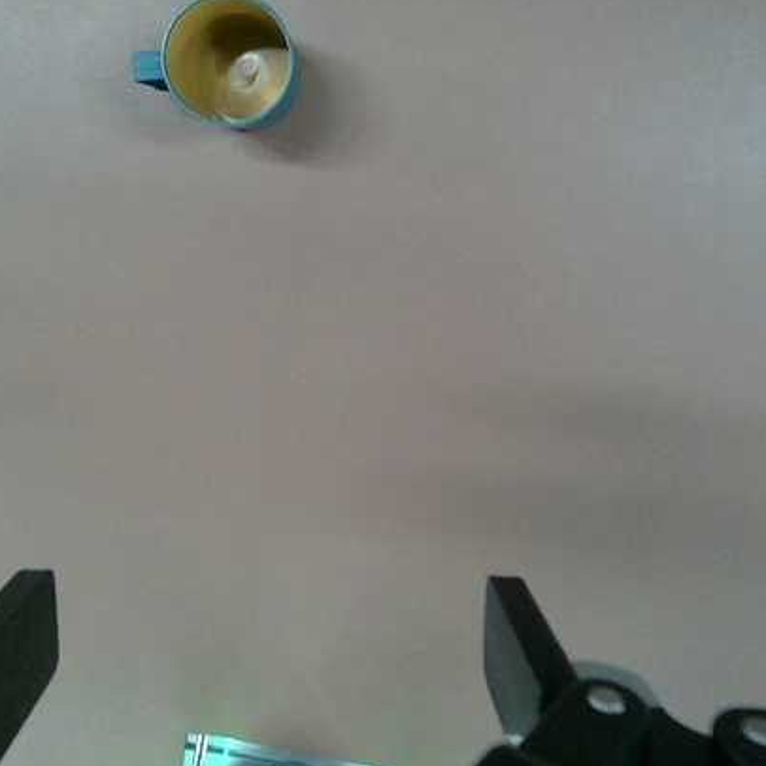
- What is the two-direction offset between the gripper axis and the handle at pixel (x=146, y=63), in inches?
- Move 4.0 inches left and 7.6 inches up.
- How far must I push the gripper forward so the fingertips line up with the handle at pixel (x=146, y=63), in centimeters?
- I'd say 33.4 centimeters.
